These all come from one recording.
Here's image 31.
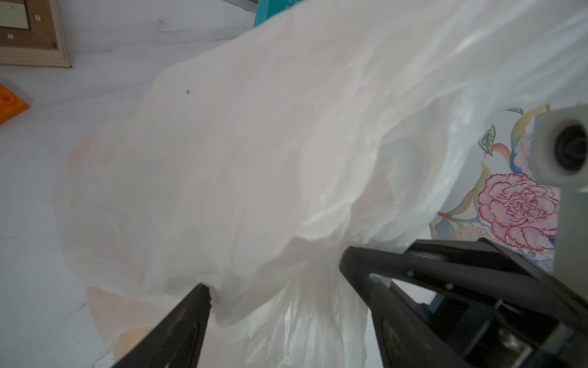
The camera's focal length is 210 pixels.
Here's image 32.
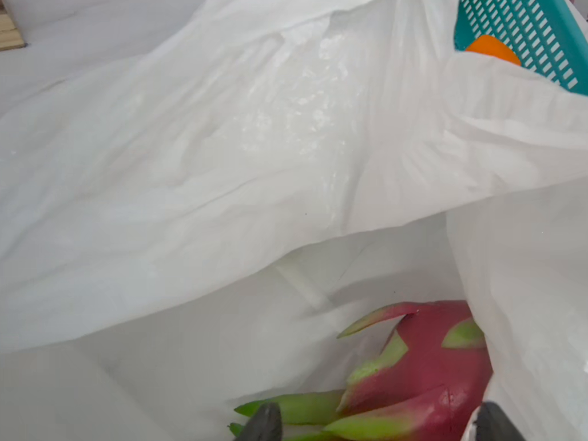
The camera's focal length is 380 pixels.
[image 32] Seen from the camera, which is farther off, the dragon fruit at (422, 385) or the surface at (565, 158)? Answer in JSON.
{"value": "dragon fruit at (422, 385)"}
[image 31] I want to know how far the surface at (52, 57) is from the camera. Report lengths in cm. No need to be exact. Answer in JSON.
{"value_cm": 22}
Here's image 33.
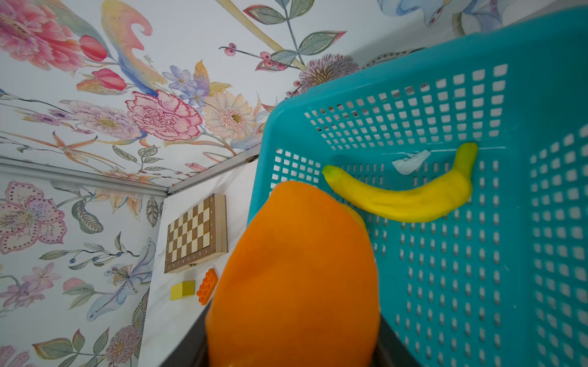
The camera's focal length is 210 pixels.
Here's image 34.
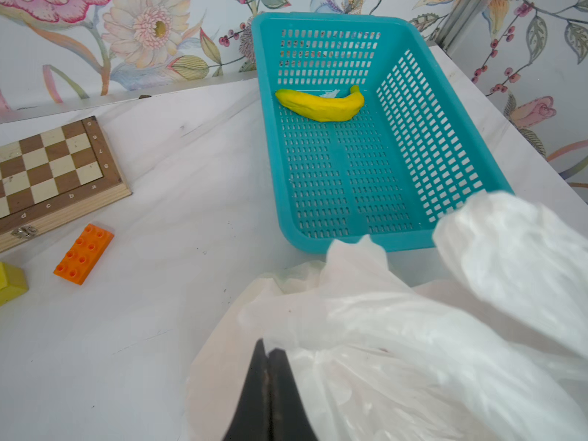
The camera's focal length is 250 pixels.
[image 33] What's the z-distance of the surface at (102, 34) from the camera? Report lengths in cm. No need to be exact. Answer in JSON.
{"value_cm": 24}
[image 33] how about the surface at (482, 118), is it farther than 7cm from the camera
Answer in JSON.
{"value": true}
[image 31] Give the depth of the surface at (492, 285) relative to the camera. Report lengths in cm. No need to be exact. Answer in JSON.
{"value_cm": 8}
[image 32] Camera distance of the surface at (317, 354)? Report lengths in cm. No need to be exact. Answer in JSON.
{"value_cm": 26}
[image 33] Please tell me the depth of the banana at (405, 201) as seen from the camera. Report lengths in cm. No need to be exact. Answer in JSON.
{"value_cm": 20}
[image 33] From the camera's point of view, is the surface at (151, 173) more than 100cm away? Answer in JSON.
{"value": false}
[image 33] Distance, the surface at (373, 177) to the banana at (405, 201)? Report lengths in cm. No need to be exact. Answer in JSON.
{"value_cm": 6}
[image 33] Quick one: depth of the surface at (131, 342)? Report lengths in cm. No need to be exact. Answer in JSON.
{"value_cm": 64}
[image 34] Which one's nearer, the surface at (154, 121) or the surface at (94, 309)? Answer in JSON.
{"value": "surface at (94, 309)"}
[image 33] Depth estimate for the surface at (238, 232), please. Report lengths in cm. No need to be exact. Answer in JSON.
{"value_cm": 42}
